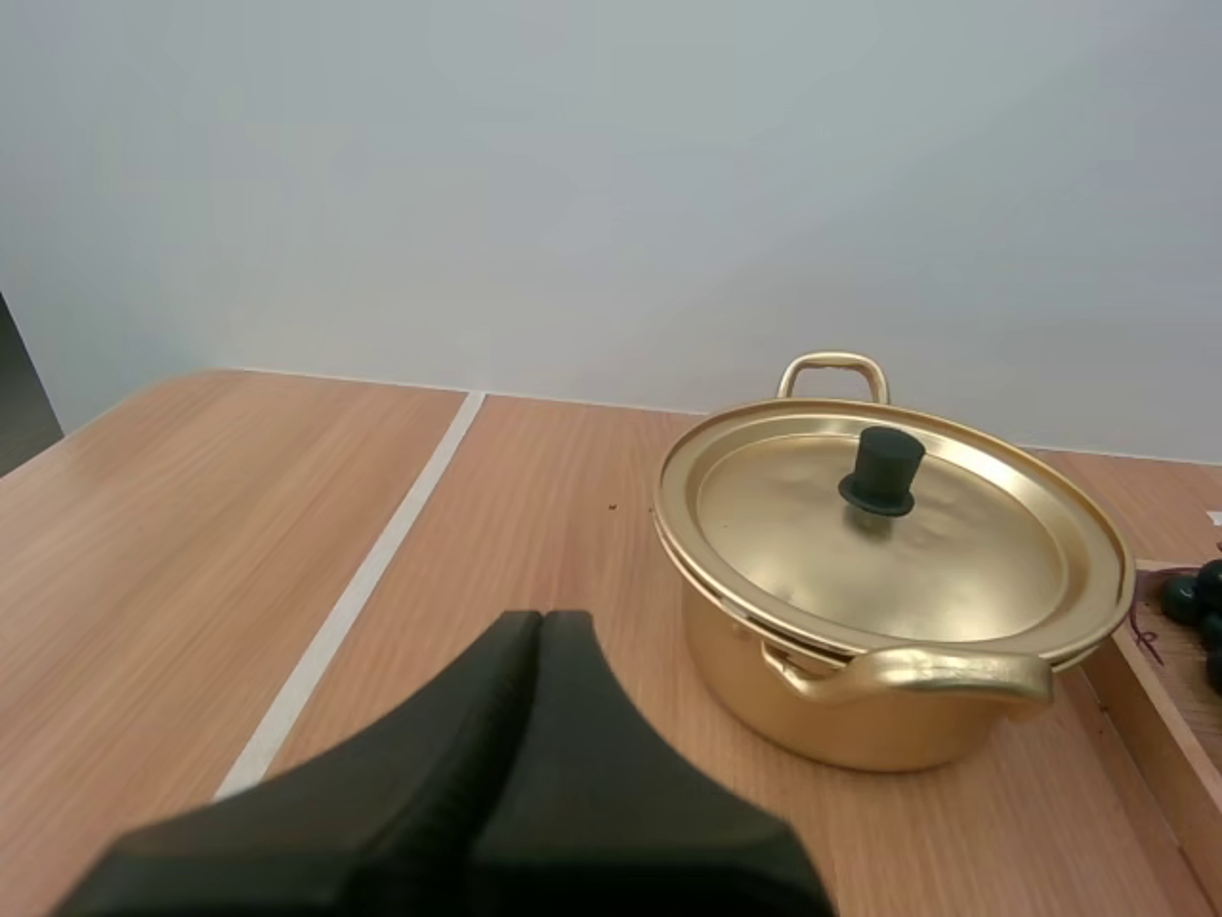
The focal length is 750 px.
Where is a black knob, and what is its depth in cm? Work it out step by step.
Location: (888, 453)
Opposite edges: (871, 510), (898, 430)
Span in the image = sqrt((898 - 871)^2 + (510 - 430)^2) = 84 px
Physical span ≈ 3.1 cm
Distance = focal length * physical span / span in the image = 750 * 3.1 / 84 = 27.7 cm
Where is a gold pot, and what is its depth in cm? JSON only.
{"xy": [871, 621], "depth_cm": 23.0}
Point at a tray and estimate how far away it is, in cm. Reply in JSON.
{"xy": [1159, 705], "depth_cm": 26.6}
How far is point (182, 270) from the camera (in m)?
0.487
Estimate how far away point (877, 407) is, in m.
0.346
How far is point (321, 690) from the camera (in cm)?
28.3
